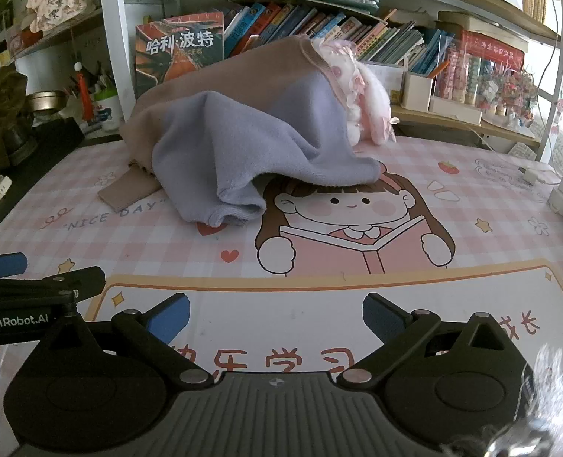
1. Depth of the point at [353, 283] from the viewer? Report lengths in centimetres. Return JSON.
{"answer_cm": 21.8}
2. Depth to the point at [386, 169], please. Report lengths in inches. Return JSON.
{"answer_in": 14.1}
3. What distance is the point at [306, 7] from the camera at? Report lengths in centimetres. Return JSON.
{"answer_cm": 38.3}
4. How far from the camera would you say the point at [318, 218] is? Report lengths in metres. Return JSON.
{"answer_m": 0.281}
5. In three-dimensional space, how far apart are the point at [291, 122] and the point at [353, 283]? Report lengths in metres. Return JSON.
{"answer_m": 0.208}
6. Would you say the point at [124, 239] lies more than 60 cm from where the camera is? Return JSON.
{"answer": false}
